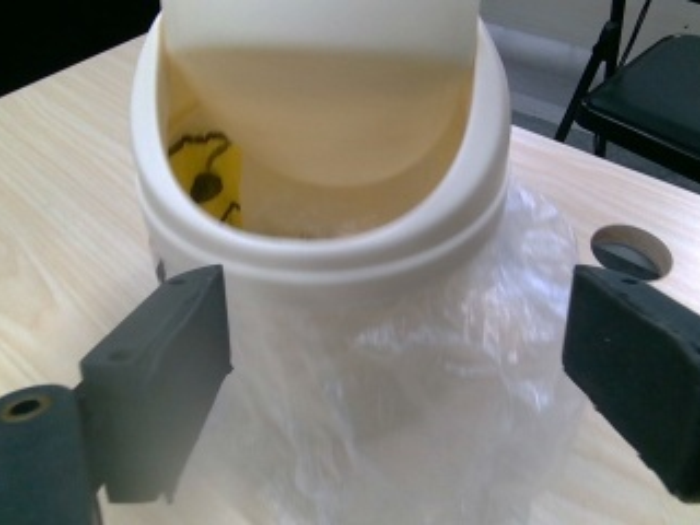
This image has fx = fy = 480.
Point [386, 239] lies at roughly 12.9 centimeters from the camera.
The segment joining point [68, 399] and point [386, 239] has a length of 8.5 centimeters.
Of point [410, 154] and point [307, 60], the one in front from the camera's view is point [307, 60].
The distance between the lens and point [366, 22] is 12.5 centimeters.
Of point [445, 379] and point [650, 246], the lower depth value goes to point [445, 379].
The actual distance between point [410, 154] and point [650, 246] is close to 23.1 centimeters.
Point [68, 399] lies at roughly 6.2 centimeters from the camera.
